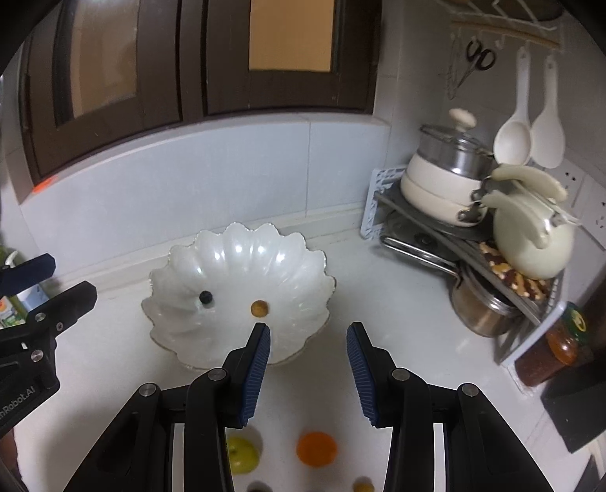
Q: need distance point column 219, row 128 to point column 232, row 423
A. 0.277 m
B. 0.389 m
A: B.
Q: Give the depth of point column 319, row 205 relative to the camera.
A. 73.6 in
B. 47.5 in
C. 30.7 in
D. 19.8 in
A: D.
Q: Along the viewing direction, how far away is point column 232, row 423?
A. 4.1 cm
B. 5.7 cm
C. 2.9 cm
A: B.
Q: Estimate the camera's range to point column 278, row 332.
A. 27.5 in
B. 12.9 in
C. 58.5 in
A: B.
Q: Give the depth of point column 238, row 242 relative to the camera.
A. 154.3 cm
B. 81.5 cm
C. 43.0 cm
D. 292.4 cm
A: C.
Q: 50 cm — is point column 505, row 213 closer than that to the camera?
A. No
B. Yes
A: B.
